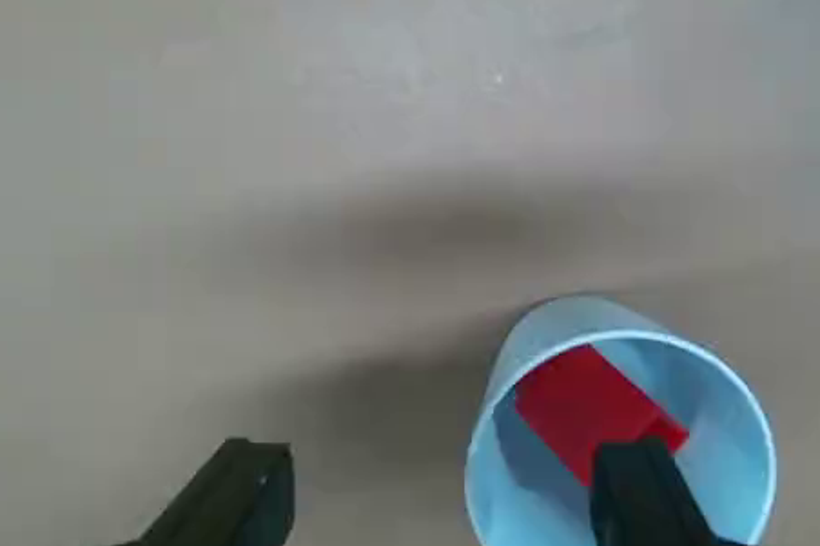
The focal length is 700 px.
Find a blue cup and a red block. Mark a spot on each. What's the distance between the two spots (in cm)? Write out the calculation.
Blue cup: at (525, 497), depth ≈ 20.7 cm
Red block: at (577, 401), depth ≈ 20.2 cm
Offset across the image ≈ 3.3 cm
Depth offset = 20.7 − 20.2 = 0.5 cm
Distance = √(offset across the image² + depth offset²) = √(3.3² + 0.5²) = 3.3 cm
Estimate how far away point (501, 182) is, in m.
0.24
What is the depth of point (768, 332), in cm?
25.2
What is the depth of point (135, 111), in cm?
23.4
